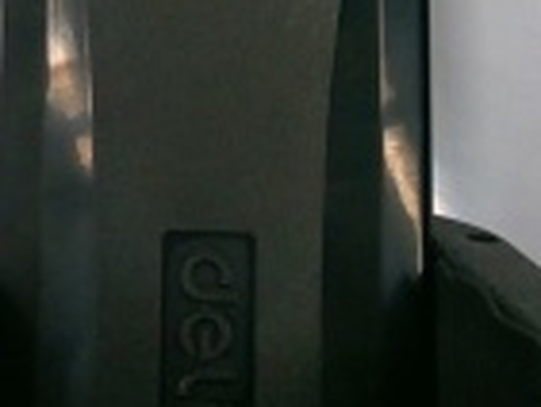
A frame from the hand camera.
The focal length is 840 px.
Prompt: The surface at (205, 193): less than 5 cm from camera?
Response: no

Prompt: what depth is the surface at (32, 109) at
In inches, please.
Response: It's roughly 3.1 in from the lens.

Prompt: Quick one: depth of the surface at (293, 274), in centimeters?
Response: That's 8.1 cm.

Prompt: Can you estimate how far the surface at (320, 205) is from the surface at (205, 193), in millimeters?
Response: Straight line: 11 mm.

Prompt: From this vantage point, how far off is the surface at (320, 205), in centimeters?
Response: Roughly 8.2 cm from the viewpoint.

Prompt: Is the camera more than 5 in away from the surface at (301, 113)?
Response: no

